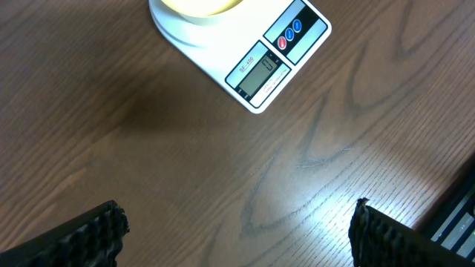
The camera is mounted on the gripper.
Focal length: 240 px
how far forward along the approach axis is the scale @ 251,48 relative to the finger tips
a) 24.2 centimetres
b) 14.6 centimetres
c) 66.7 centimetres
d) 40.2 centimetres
a

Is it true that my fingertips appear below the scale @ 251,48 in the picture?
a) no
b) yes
b

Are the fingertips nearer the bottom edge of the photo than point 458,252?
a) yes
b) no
b

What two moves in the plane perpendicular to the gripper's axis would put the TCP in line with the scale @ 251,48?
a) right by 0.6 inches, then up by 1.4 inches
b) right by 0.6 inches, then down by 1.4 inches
a

